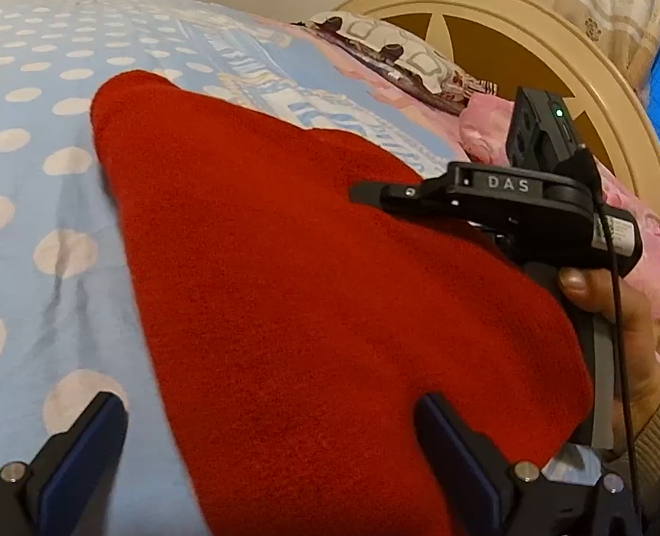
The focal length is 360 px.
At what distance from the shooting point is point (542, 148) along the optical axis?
0.589ft

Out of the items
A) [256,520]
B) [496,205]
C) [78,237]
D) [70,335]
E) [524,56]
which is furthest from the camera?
[524,56]

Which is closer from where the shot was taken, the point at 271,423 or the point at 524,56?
the point at 271,423

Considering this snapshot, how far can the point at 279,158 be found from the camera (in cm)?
18.8

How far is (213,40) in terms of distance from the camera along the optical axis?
1.482 ft

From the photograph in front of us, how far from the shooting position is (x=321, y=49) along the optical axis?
79.5cm

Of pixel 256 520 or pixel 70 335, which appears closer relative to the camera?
pixel 256 520

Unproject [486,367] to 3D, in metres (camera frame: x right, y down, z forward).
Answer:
(0.070, 0.042, 0.145)

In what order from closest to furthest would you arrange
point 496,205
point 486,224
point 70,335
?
point 70,335 → point 496,205 → point 486,224

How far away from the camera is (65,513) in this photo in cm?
5.0

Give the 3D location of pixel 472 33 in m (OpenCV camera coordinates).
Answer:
(0.535, -0.816, 0.997)

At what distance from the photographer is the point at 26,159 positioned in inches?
5.71

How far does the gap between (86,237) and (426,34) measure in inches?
55.68

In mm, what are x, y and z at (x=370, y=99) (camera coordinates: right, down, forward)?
(78, -291, 574)

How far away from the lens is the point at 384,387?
0.390 feet

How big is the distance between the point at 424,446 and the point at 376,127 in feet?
1.383

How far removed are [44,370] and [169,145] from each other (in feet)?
0.356

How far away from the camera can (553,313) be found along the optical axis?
0.493 feet

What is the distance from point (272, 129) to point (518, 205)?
0.139 m

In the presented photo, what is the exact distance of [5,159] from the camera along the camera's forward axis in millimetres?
137

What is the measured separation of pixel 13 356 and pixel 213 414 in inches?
2.99

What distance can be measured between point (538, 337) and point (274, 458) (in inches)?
5.13

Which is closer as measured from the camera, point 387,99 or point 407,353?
point 407,353
